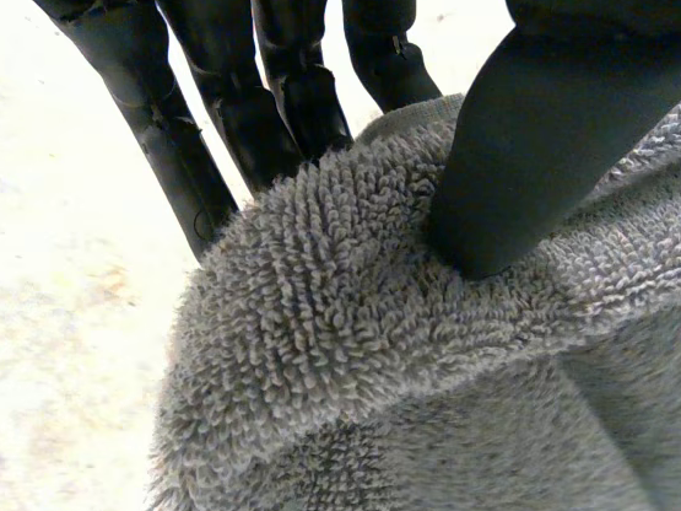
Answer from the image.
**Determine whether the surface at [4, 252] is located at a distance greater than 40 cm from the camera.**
yes

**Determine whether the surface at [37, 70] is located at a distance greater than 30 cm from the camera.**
yes

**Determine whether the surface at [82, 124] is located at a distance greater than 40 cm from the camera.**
yes

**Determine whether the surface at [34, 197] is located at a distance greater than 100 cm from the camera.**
no

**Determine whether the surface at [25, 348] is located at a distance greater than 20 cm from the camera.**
yes

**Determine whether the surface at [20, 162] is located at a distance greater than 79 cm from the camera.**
no

